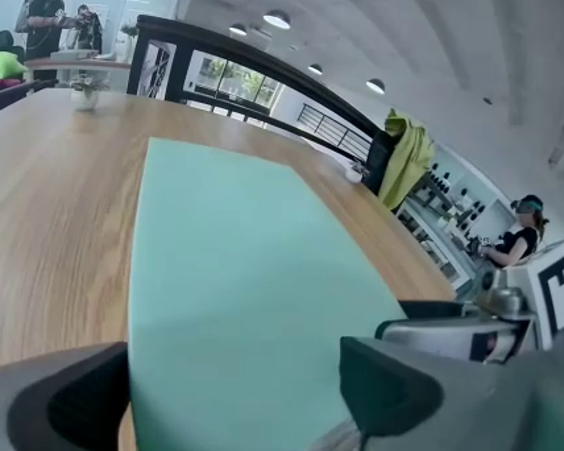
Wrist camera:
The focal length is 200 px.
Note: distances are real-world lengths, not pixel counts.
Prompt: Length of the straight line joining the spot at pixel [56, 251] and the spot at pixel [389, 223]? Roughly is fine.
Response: 0.71 meters

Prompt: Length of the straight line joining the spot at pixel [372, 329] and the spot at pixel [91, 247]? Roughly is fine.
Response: 0.22 meters

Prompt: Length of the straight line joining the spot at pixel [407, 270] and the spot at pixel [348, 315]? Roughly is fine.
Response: 0.37 meters

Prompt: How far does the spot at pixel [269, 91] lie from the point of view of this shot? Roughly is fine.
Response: 6.44 meters

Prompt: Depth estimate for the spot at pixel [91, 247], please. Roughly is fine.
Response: 0.11 meters

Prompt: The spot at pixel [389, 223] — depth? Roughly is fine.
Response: 0.59 meters

